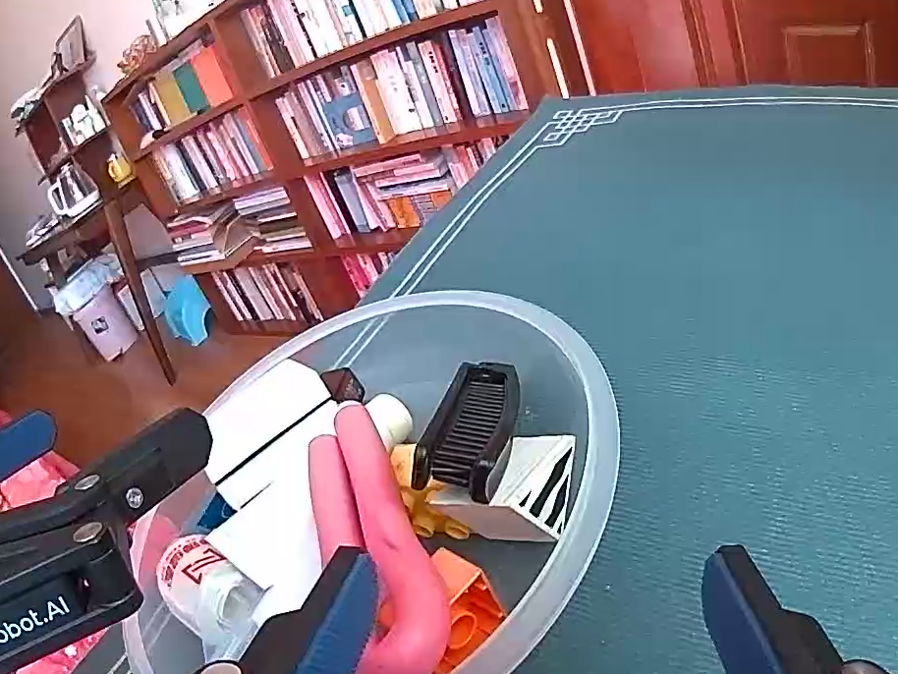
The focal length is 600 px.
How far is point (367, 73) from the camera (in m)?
1.19
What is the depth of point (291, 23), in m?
1.16
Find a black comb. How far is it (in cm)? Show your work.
Location: (466, 441)
Endpoints: (432, 419), (511, 438)
Size in pixels = sqrt((511 - 432)^2 + (438 - 419)^2) = 81 px
Actual size: about 2.7 cm
Distance = focal length * actual size / size in pixels = 600 * 2.7 / 81 = 20.0 cm
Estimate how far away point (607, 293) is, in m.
0.30
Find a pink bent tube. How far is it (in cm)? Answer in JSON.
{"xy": [357, 504], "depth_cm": 20.0}
